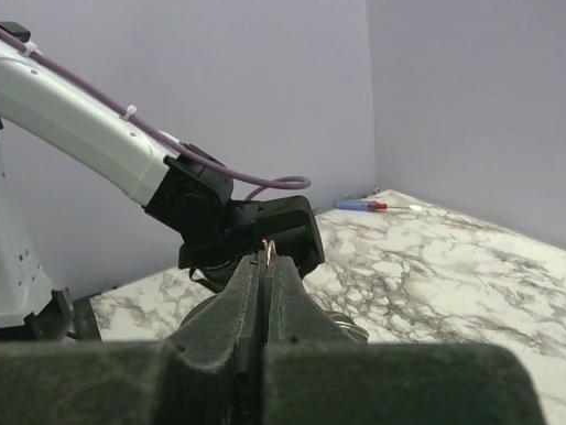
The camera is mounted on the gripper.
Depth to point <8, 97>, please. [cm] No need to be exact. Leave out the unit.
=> 36
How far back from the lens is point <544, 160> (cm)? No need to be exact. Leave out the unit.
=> 71
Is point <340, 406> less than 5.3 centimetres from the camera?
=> yes
